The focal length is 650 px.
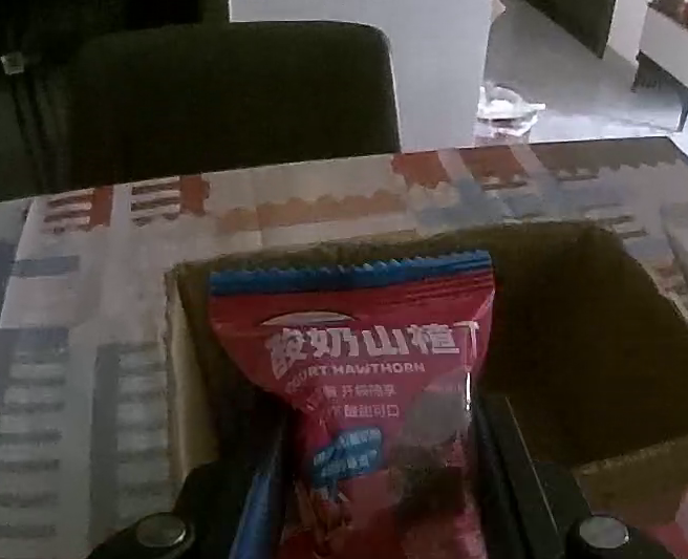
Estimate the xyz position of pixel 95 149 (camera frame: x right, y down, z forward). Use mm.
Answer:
(-279, -142, 675)

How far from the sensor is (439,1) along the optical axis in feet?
4.424

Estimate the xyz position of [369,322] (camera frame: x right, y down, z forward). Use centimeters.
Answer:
(0.5, 0.8, 11.6)

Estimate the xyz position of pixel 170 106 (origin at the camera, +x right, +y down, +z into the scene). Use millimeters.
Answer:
(-191, -187, 669)

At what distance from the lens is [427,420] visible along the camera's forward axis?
0.344 feet

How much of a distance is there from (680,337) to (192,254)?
399 mm

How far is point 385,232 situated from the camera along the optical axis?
56.9 centimetres

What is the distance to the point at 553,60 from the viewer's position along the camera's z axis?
105.68 inches

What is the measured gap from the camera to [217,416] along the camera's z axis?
0.372m

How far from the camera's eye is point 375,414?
0.104 metres

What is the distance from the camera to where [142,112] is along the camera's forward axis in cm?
66.8

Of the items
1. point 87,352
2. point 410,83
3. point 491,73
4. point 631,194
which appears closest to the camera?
point 87,352

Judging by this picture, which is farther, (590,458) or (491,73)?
(491,73)

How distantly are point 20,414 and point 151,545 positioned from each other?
0.403 meters

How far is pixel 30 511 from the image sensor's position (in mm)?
360

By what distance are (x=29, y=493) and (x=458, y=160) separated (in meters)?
0.509

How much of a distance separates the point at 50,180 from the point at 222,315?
1620 mm

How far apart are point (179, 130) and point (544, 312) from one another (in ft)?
1.521

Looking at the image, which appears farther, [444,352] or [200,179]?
[200,179]

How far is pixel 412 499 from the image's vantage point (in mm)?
99

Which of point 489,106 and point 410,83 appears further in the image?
point 489,106

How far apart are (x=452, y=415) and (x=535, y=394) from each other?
1.085ft

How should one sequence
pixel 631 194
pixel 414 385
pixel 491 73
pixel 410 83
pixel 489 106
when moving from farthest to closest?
pixel 491 73 → pixel 489 106 → pixel 410 83 → pixel 631 194 → pixel 414 385
